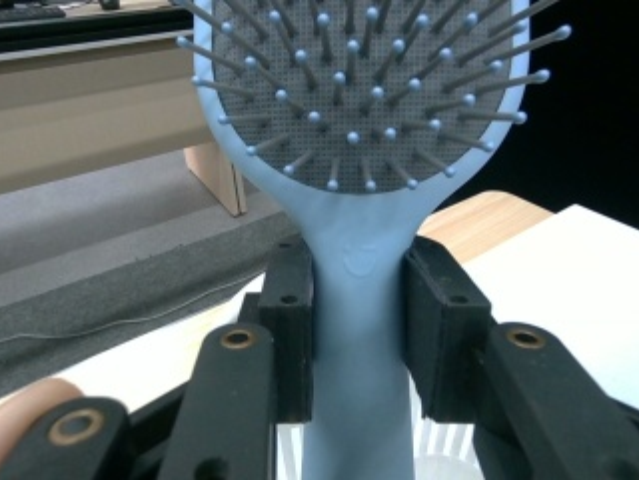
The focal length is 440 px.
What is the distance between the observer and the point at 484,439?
76mm

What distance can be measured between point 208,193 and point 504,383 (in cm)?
198.1

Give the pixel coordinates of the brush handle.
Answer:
[356, 291]

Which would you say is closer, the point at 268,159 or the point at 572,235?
the point at 268,159

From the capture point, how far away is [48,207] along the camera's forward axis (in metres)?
1.89

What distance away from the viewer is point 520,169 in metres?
0.91

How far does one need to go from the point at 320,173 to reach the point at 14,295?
1668 millimetres

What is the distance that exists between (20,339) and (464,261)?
134.1cm

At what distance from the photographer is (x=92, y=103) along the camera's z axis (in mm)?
1289

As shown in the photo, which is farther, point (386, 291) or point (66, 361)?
point (66, 361)

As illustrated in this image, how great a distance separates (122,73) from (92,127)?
0.19 meters

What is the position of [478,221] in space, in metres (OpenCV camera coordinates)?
(0.175, -0.021, 0.476)

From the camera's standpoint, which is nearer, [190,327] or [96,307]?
[190,327]

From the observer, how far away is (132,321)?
131.1cm

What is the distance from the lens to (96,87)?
1.27 m

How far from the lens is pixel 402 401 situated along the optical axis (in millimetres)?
101

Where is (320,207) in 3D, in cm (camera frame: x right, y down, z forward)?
(0.0, -0.7, 9.1)

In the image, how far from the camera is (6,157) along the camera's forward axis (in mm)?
1245
